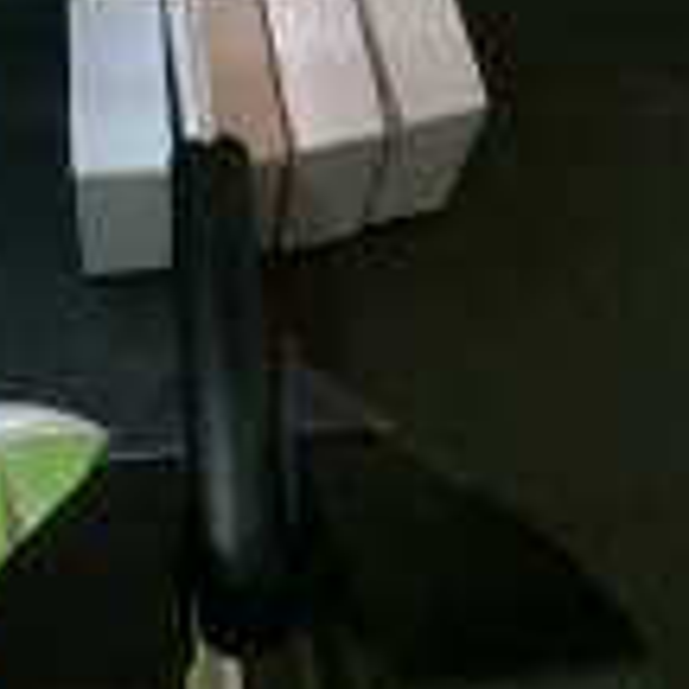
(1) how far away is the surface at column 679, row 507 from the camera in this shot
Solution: 24.5 centimetres or so.
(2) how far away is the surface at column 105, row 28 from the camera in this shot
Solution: 21.0 centimetres or so.
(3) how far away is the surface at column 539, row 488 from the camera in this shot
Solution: 24.0 centimetres or so.
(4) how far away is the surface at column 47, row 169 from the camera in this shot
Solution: 24.3 centimetres or so.
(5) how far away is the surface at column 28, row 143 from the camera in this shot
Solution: 24.4 centimetres or so.
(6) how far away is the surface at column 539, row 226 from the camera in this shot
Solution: 26.0 centimetres or so.
